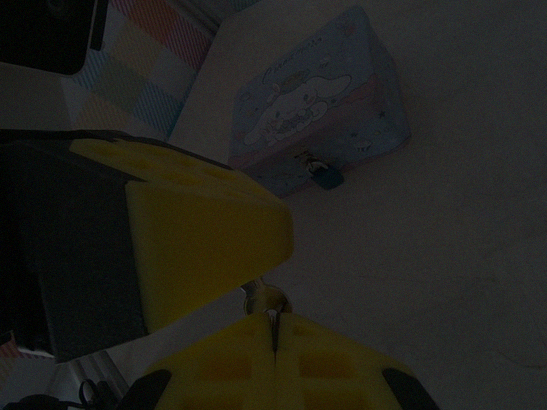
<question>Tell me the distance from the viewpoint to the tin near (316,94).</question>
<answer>around 12.1 inches</answer>
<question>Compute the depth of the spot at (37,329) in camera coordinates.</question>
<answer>around 3.9 inches</answer>
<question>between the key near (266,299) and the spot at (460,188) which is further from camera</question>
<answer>the spot at (460,188)</answer>
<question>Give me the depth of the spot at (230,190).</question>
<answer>around 3.5 inches</answer>
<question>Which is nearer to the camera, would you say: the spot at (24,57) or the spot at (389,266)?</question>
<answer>the spot at (24,57)</answer>
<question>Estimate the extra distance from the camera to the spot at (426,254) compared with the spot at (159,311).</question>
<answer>around 7.3 inches</answer>
